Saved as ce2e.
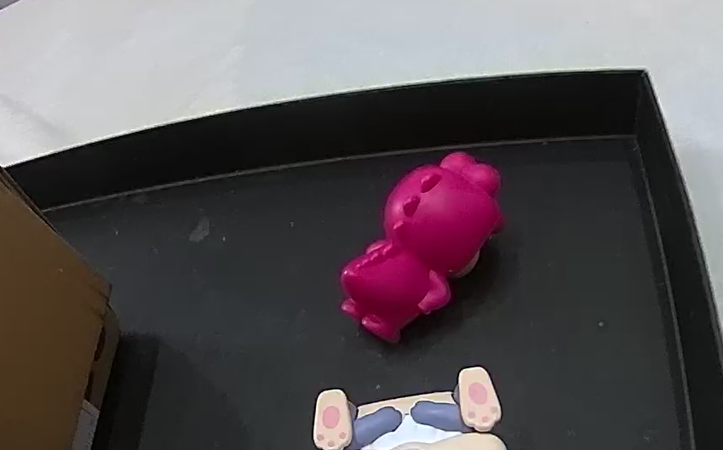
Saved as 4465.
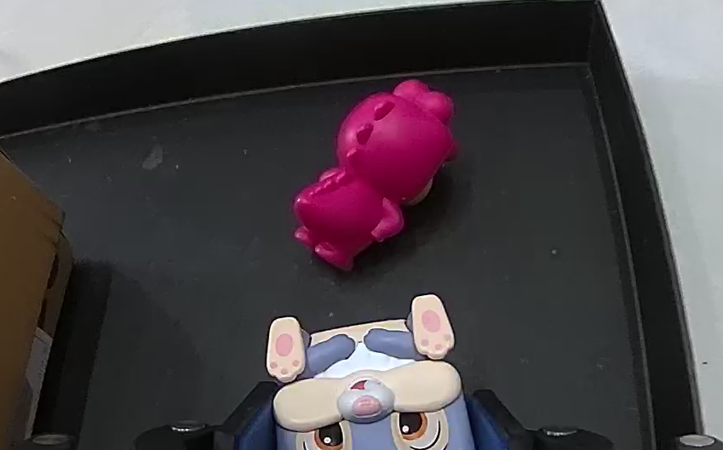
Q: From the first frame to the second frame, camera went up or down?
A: down
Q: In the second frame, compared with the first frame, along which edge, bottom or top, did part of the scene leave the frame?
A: top
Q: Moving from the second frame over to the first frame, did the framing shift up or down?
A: up
